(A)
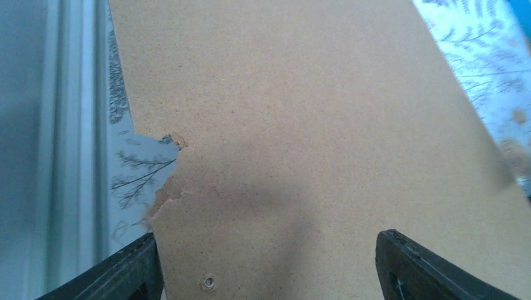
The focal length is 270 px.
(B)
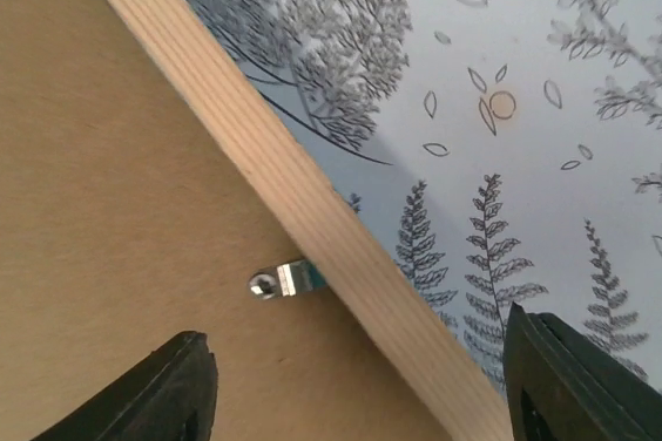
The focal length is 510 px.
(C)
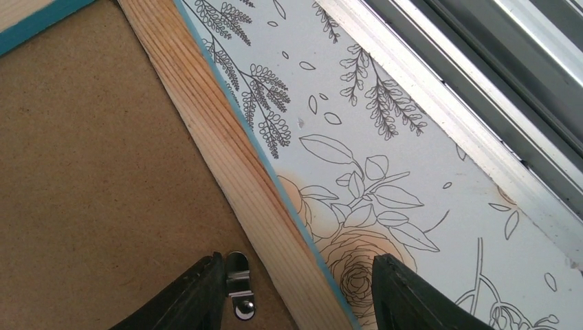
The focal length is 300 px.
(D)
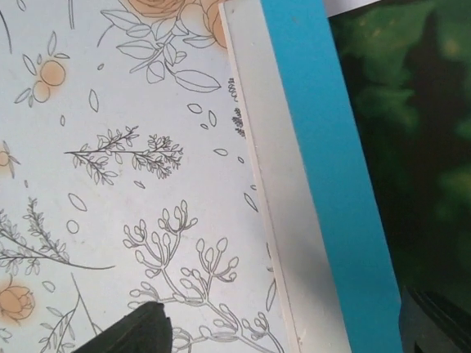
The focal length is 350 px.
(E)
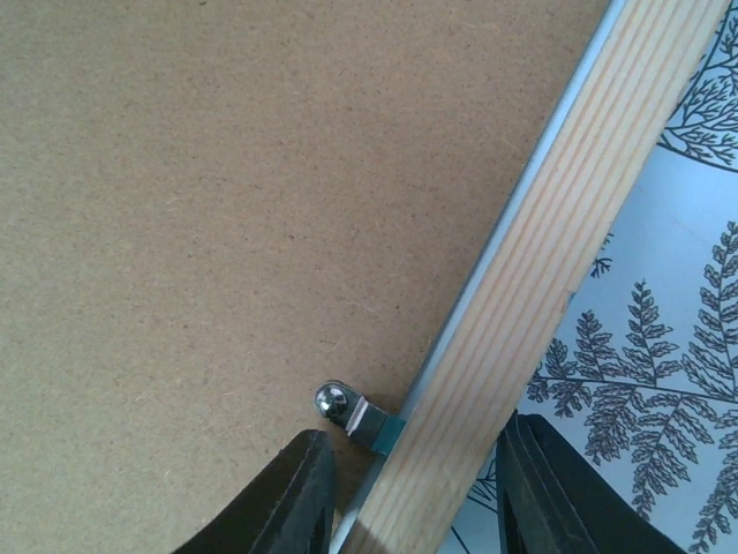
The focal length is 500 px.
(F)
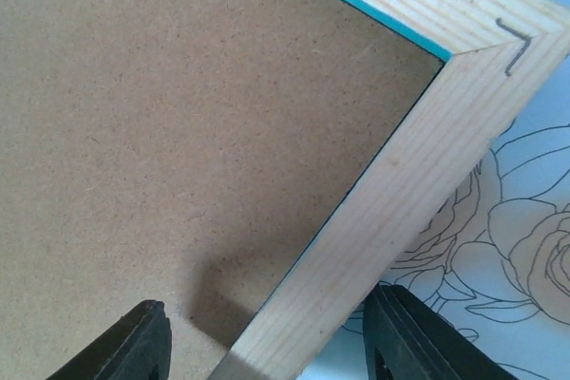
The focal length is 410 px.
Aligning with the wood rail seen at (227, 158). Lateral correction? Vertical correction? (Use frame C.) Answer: left: 2.6 cm / up: 2.8 cm
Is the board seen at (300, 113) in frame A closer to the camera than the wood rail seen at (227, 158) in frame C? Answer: no
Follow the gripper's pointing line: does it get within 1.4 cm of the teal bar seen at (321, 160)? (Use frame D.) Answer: no
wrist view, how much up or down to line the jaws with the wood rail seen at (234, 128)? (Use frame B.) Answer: up: 3.2 cm
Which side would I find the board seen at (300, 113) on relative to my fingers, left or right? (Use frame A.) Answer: right
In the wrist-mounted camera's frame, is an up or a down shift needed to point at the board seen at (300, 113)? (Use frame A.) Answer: up
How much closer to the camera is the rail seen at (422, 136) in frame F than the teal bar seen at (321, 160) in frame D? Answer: 4.0 cm
